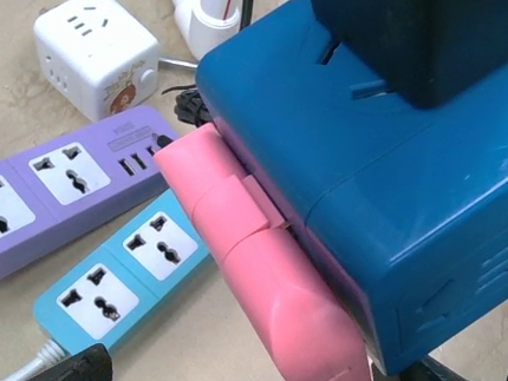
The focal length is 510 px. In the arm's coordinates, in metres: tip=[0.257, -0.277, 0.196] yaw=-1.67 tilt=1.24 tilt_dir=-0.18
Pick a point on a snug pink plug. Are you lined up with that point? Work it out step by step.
Snug pink plug: at (265, 273)
Where the gripper would land if lowered straight down: (249, 348)
Gap right in the picture ≈ -0.010 m (measured parallel to the ground, though from here the point appears right of the landing spot)
Gap up in the picture ≈ -0.001 m
Picture right, in the arm's axes = (cos(yaw), sin(yaw)) = (cos(-1.67), sin(-1.67)) = (-0.099, -0.995)
Picture up, in the arm's axes = (-sin(yaw), cos(yaw)) = (0.995, -0.099)
Move = gap right · picture right + gap up · picture up = -0.010 · (-0.099, -0.995) + (-0.001) · (0.995, -0.099) = (0.000, 0.010) m
Goal = tip + move = (0.257, -0.277) + (0.000, 0.010) = (0.257, -0.267) m
Length of the move = √(0.000² + 0.010²) = 0.010 m
Lined up (within 0.02 m)? 0.010 < 0.02, so yes
